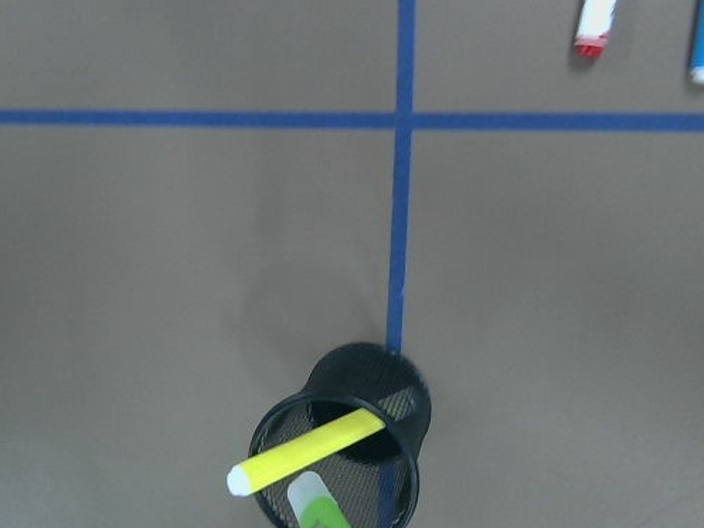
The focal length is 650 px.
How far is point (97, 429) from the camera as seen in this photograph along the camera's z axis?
0.463 metres

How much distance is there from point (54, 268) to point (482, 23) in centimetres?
31.8

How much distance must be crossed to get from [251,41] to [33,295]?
0.236 metres

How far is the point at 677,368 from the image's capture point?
36.8 cm

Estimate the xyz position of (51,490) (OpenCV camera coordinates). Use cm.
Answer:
(-22.6, 17.1, 48.4)

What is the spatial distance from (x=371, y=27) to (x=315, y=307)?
16.9cm

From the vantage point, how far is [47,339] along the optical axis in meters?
0.456

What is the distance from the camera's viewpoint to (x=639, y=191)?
354 mm

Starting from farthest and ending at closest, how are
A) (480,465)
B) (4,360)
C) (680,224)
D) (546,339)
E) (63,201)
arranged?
(4,360)
(63,201)
(480,465)
(546,339)
(680,224)

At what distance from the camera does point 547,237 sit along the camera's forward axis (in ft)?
1.209

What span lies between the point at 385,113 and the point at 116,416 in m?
0.281

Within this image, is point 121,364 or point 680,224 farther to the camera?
point 121,364

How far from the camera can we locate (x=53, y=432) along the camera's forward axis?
18.60 inches

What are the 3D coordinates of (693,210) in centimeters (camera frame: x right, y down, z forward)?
(17.9, -2.8, 35.0)

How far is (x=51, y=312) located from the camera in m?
0.451

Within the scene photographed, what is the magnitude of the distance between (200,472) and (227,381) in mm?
73

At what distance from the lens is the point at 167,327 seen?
433 mm

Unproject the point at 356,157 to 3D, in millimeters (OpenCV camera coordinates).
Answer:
(2, -62, 383)

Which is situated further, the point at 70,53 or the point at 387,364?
the point at 70,53

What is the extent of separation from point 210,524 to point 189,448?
0.059 m

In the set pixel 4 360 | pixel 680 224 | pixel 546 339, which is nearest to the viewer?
pixel 680 224

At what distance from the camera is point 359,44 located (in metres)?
0.369

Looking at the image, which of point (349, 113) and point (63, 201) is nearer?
point (349, 113)
